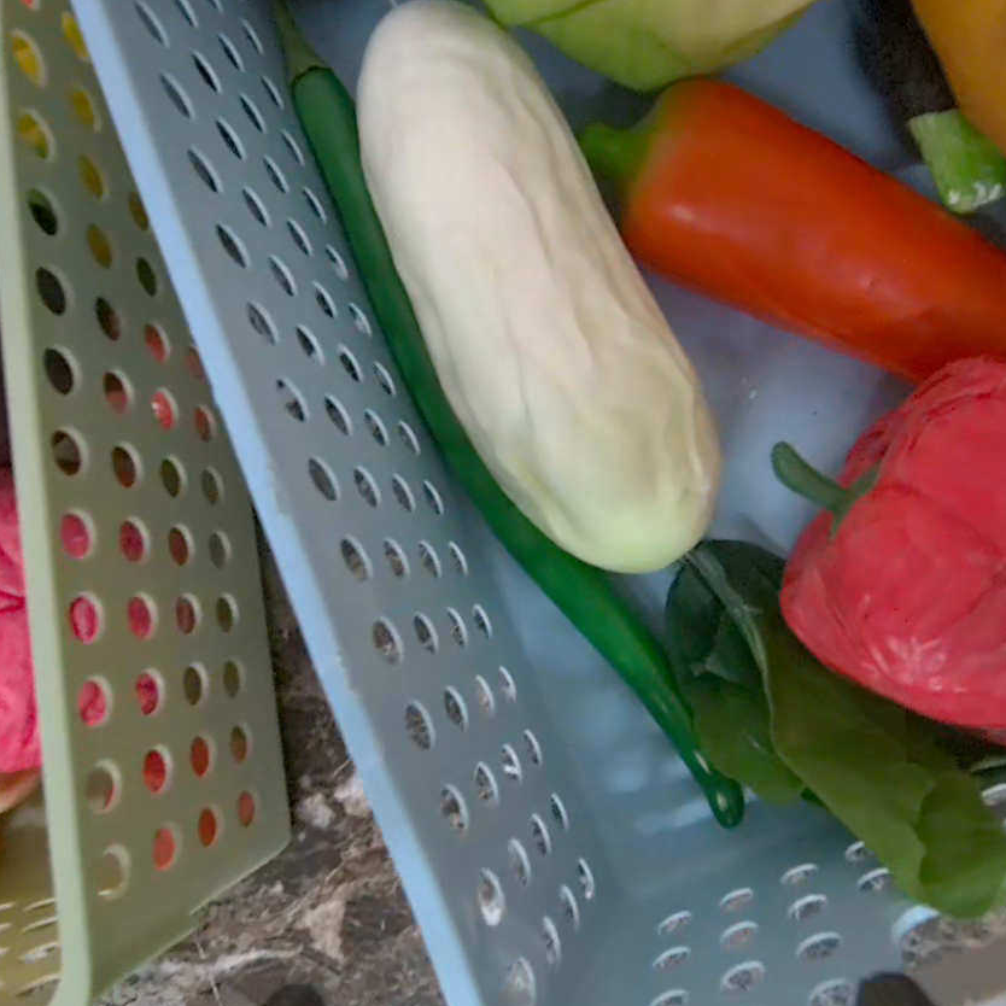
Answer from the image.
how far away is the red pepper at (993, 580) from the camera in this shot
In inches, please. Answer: Depth: 5.5 inches.
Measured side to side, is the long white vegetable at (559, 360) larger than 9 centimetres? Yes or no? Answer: No.
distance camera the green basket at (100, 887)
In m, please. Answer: 0.144 metres.
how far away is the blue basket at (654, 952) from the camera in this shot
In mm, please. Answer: About 164 millimetres.
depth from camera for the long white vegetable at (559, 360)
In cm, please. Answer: Maybe 15.8 centimetres.
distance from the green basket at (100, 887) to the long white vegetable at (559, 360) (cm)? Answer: I'd say 12.3 centimetres.
